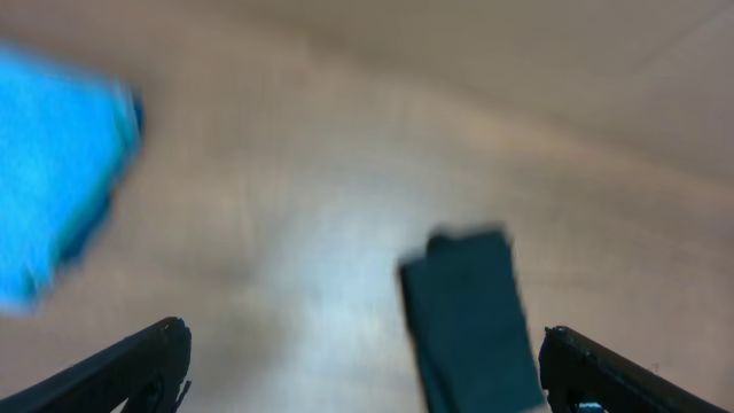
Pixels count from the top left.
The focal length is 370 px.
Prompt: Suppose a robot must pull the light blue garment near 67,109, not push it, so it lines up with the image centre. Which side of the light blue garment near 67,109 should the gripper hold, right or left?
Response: right

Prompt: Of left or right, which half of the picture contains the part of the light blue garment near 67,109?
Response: left

